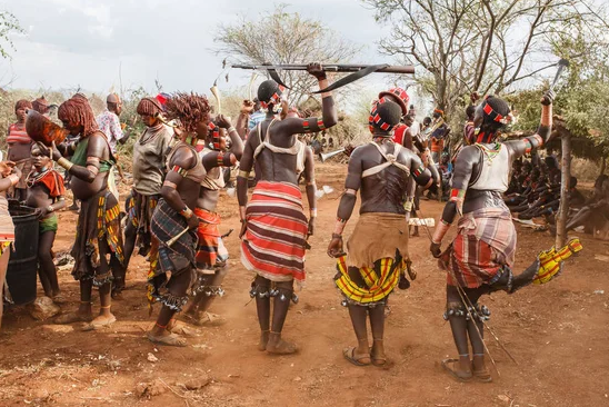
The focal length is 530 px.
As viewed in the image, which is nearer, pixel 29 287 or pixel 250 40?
pixel 29 287

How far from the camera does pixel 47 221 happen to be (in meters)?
5.22

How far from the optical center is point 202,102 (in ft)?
13.8

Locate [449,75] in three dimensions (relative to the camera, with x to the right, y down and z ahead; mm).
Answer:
(3627, -3210, 13133)

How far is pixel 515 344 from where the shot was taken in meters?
4.45

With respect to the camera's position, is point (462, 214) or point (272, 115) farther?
point (272, 115)

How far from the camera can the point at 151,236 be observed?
178 inches

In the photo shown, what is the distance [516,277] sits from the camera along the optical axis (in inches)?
150

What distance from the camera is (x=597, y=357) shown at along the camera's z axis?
13.7 feet

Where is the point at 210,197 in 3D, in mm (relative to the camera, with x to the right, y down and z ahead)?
(-836, -55, 4731)

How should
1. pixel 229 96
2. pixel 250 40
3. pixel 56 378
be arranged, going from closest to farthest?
pixel 56 378 < pixel 250 40 < pixel 229 96

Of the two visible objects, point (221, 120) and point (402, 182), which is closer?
point (402, 182)

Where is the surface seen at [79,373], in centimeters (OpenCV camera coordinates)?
(-158, 119, 377)

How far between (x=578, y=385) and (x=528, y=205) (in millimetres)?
6810

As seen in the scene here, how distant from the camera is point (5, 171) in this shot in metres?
3.88

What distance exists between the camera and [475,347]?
378 centimetres

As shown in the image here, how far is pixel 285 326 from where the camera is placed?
4.83 m

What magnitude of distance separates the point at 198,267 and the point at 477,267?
2.43 m

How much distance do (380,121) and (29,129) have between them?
259 centimetres

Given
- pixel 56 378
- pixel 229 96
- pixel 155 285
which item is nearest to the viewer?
pixel 56 378

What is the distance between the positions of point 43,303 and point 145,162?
63.6 inches

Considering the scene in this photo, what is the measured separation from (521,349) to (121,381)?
3.12 meters

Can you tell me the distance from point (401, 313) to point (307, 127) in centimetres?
234
